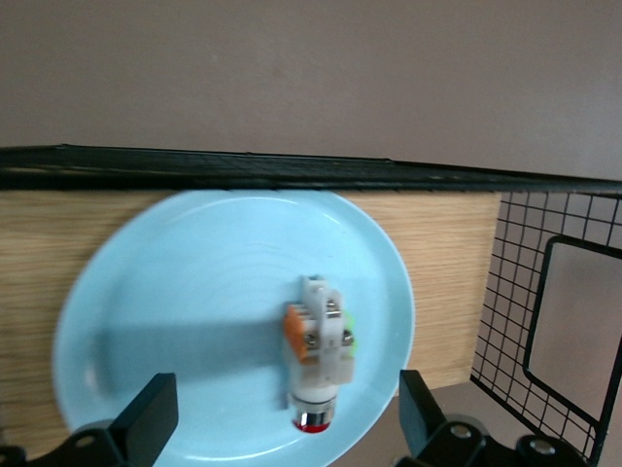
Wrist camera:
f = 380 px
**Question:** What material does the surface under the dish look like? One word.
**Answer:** Wood

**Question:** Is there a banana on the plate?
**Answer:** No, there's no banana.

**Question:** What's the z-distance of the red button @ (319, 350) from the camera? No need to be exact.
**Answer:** approximately 22 cm

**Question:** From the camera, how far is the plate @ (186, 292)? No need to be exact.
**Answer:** approximately 20 cm

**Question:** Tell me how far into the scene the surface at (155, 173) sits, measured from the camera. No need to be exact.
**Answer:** approximately 15 cm

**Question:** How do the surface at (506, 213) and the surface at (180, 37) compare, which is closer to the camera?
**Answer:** the surface at (180, 37)

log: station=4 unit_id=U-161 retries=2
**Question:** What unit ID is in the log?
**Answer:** The unit ID in the log is U-161.

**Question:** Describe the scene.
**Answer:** A light blue plate sits on a wood-grain surface, holding a small white part with orange and green sides and a red end. Black gripper fingers reach in from the bottom edge. A black wire grid stands at the right, and a plain greyish area lies beyond a black edge at the top.

